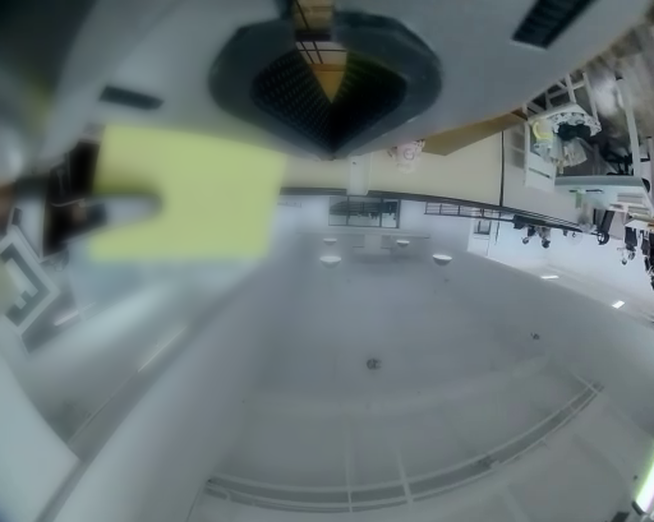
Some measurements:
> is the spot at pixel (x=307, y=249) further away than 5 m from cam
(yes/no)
yes
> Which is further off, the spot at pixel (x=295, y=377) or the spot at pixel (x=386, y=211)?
the spot at pixel (x=386, y=211)
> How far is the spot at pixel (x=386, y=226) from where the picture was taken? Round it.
about 6.9 m
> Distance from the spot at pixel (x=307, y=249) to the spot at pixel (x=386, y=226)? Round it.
about 3.1 m
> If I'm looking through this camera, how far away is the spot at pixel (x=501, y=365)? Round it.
about 2.5 m
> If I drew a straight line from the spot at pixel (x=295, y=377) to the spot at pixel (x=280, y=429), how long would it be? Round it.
about 0.9 m
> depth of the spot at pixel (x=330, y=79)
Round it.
about 0.5 m
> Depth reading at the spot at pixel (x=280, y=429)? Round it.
about 1.8 m
